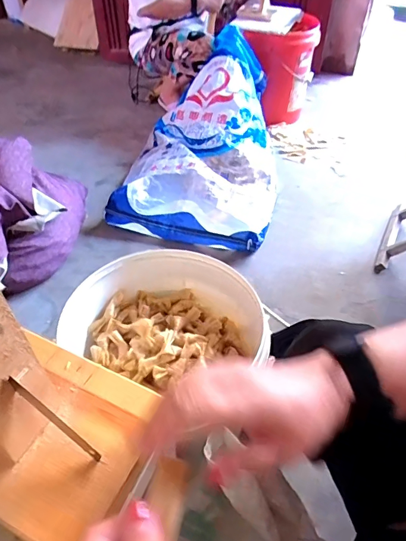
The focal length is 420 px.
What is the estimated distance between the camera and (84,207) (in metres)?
1.287

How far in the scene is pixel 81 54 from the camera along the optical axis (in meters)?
2.400

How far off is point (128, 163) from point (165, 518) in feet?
4.655

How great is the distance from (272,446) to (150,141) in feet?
4.604

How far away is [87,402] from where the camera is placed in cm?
36.9

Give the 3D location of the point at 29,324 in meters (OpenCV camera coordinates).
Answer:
(-0.439, 0.136, 1.054)

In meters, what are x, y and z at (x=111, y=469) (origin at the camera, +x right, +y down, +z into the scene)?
(-0.072, 0.157, 0.329)

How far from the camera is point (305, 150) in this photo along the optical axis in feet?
5.294

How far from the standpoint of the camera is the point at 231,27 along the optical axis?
144.6cm

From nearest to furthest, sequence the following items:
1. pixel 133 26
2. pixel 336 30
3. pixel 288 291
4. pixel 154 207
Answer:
pixel 288 291
pixel 154 207
pixel 133 26
pixel 336 30

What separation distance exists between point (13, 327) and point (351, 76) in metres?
2.223

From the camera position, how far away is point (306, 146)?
162.9cm

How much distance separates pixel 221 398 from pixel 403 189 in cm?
126.7

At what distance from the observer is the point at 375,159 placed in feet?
5.103

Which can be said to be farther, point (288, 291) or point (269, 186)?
point (269, 186)

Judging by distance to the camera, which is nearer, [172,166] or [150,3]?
[172,166]

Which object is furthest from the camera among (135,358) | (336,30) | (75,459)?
(336,30)

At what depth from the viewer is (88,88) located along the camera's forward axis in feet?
6.380

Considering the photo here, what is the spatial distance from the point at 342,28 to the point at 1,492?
2327 millimetres

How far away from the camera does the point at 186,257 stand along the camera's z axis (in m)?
0.696

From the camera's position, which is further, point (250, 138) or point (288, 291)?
point (250, 138)

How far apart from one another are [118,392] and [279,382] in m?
0.156

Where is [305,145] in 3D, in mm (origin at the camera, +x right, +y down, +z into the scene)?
(400, -488, 1631)
